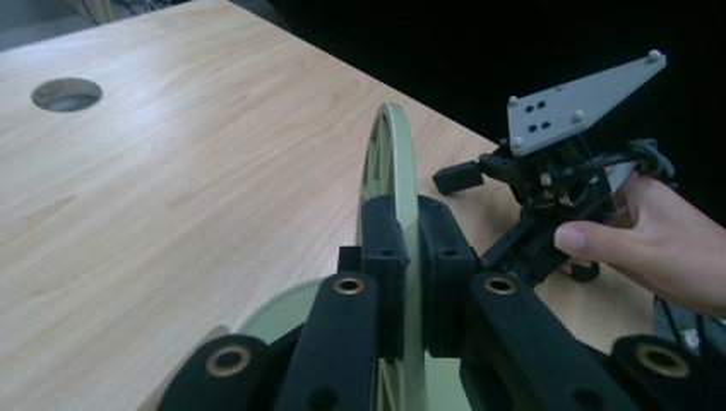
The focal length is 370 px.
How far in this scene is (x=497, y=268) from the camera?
0.797 ft

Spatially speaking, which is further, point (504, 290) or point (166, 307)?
point (166, 307)

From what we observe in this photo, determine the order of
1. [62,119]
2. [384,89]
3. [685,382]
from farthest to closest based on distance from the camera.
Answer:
[384,89] → [62,119] → [685,382]

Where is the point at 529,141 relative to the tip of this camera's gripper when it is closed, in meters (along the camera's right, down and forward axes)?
(0.087, -0.045, 0.102)

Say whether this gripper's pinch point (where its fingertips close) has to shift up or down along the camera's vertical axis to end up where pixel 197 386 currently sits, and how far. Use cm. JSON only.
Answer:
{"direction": "down", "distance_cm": 1.8}

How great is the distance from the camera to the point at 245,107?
359 millimetres

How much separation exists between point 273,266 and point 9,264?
0.15 metres

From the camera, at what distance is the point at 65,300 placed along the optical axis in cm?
21.5

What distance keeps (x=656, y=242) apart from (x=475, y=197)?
0.15 meters

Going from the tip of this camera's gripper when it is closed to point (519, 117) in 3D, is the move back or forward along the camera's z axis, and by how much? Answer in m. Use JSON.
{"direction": "forward", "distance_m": 0.120}

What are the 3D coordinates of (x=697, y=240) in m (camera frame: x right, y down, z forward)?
(0.193, 0.020, 0.213)

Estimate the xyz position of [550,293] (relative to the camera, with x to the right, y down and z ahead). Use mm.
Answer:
(150, 71, 297)

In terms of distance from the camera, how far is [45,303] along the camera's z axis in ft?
0.69

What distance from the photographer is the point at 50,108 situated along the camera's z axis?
1.003 ft

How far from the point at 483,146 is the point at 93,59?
40.3 cm

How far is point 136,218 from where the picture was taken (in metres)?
0.26

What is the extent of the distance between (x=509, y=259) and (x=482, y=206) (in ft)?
0.36

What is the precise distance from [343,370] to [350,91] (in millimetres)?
393

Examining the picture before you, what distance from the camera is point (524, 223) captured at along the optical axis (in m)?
0.25

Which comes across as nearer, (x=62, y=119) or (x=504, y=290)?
(x=504, y=290)

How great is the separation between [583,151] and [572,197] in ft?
0.10

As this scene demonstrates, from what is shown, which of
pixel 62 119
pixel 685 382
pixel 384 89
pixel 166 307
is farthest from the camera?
pixel 384 89

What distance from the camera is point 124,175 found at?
0.916 feet

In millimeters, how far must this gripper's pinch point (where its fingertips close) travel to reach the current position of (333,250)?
168

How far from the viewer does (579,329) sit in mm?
283

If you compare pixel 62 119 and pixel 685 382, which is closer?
pixel 685 382

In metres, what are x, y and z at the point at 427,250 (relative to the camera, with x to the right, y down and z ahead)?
(0.014, 0.010, 0.084)
